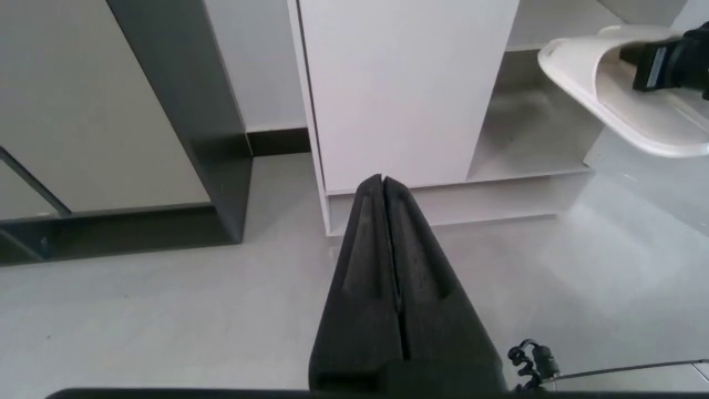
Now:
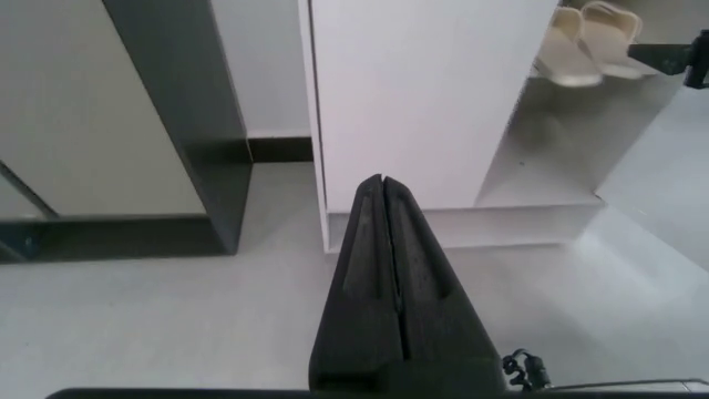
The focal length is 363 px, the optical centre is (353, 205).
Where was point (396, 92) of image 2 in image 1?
[382, 71]
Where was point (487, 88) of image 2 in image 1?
[468, 62]
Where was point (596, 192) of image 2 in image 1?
[584, 160]
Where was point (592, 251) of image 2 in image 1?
[585, 220]
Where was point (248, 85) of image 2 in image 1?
[244, 81]
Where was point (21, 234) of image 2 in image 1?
[37, 233]
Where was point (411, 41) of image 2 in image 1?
[392, 21]
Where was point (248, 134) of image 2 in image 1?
[247, 129]
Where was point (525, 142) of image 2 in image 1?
[512, 119]
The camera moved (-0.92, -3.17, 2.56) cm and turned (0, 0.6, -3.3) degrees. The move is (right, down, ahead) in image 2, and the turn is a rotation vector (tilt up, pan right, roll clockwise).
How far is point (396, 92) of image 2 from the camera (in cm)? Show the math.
In image 1: (382, 71)
Lens distortion: small
Without the rotation = (382, 71) rotated by (0, -0.6, 3.3) degrees = (386, 73)
Parallax in y = 73 - 92 = -19 px
Pixels from centre = 73 - 205 = -132 px
Depth = (focal length · move down - pixels from centre · move ahead) / parallax = (363 · (-3.17) - (-132) · 2.56) / (-19) = (-1150.71 - (-337.92)) / (-19) = -812.79 / (-19) = 42.8 cm
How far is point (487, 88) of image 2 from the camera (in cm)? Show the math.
In image 1: (468, 62)
Lens distortion: small
Without the rotation = (468, 62) rotated by (0, -0.6, 3.3) degrees = (472, 69)
Parallax in y = 69 - 88 = -19 px
Pixels from centre = 69 - 205 = -136 px
Depth = (focal length · move down - pixels from centre · move ahead) / parallax = (363 · (-3.17) - (-136) · 2.56) / (-19) = (-1150.71 - (-348.16)) / (-19) = -802.55 / (-19) = 42.2 cm
